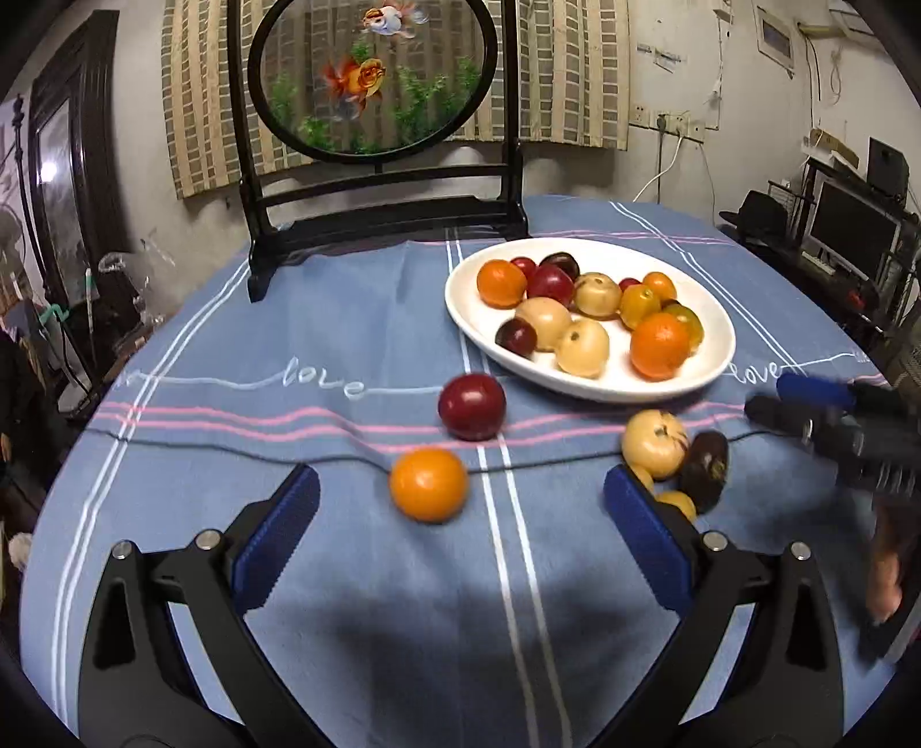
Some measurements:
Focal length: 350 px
Q1. Reading this photo left to right like a line of text, which comes first, the glossy dark red plum or the pale yellow round fruit at (655, 445)?
A1. the glossy dark red plum

Q2. Which direction would be a mistaken instruction for sliding from the dark purple wrinkled fruit at (704, 464) over to the glossy dark red plum in this image, left or right?
A2. right

Q3. On a mirror-reversed display of this view, which side of the round orange fruit at (427, 485) would the dark purple wrinkled fruit at (704, 464) show up on, left or right?
A3. left

Q4. For a vector drawn from the pale yellow round fruit at (655, 445) to the round orange fruit at (427, 485) in image coordinates, does its horizontal component point left or right?
A4. left

